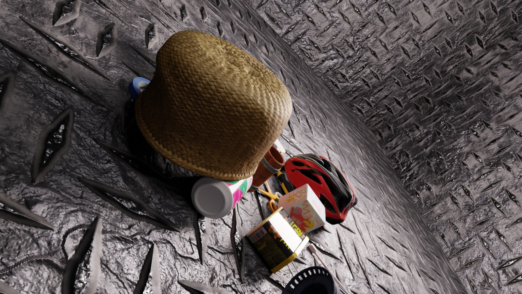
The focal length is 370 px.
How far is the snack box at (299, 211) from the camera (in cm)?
99.8
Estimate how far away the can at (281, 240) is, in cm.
85.2
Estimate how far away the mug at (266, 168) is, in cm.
97.8
